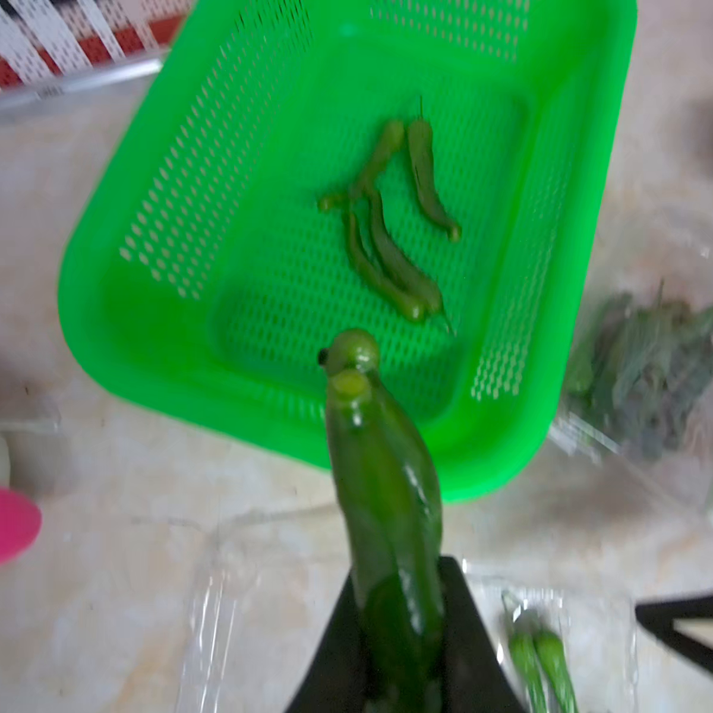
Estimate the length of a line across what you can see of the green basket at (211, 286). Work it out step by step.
Real size ~ 26.5 cm
Edges: (113, 157), (587, 260)
Size in pixels = sqrt((587 - 113)**2 + (260 - 157)**2) = 485 px
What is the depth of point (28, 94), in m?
0.337
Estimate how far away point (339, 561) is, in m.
0.269
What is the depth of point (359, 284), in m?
0.308
